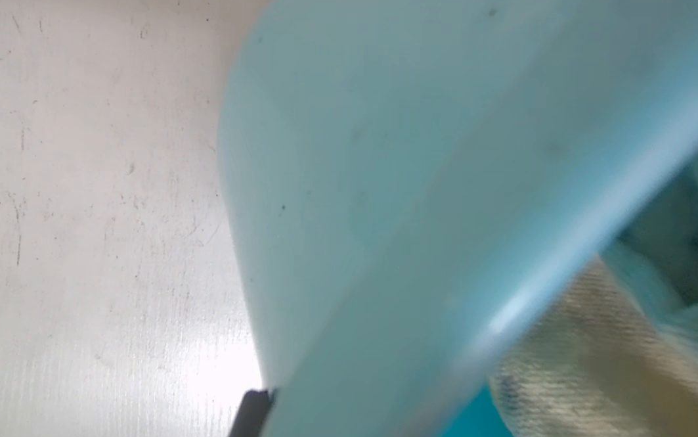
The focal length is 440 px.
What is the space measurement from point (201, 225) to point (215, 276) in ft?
0.099

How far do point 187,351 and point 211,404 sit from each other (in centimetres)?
3.5

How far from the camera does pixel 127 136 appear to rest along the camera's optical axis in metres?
0.232

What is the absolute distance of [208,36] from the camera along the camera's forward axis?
235mm

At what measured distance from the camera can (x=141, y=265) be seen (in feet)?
0.813

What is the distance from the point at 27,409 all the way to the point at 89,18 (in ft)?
0.693

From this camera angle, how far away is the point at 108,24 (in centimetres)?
21.9

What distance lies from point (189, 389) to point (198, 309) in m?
0.047

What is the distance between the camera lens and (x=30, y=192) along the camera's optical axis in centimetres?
22.3

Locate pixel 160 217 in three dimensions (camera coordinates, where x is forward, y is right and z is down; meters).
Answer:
(0.246, -0.110, -0.001)

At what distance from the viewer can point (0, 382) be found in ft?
0.776

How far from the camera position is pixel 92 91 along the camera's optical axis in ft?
0.730

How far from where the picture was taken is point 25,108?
214 millimetres

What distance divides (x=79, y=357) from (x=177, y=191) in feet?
0.350

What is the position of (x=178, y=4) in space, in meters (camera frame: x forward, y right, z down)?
(0.227, -0.097, -0.113)

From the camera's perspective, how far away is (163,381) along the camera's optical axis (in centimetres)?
26.3

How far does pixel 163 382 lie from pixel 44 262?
0.312 ft

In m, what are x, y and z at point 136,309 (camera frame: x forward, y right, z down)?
(0.251, -0.125, 0.049)
